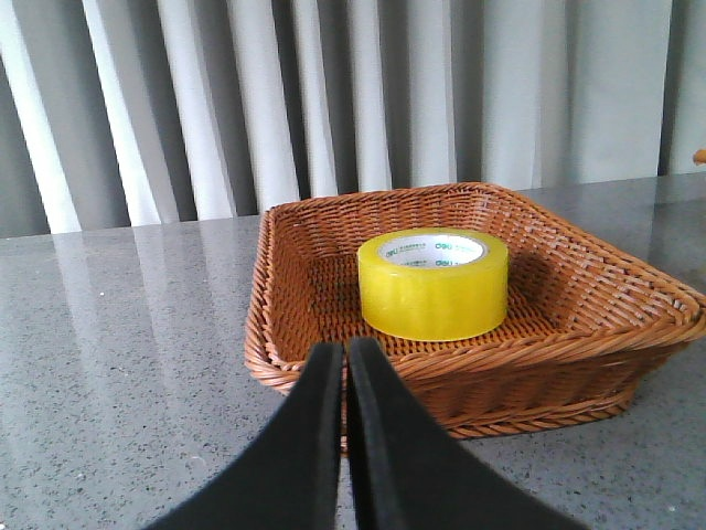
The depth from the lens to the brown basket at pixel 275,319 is 12.2 in.
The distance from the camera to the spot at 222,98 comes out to 28.5 in.
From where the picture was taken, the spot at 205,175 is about 29.0 in away.
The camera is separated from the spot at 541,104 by 29.1 in.
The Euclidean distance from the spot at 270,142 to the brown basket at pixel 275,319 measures 18.1 in.
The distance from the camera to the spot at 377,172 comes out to 29.4 in.
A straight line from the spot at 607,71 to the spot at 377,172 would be 13.2 in long.
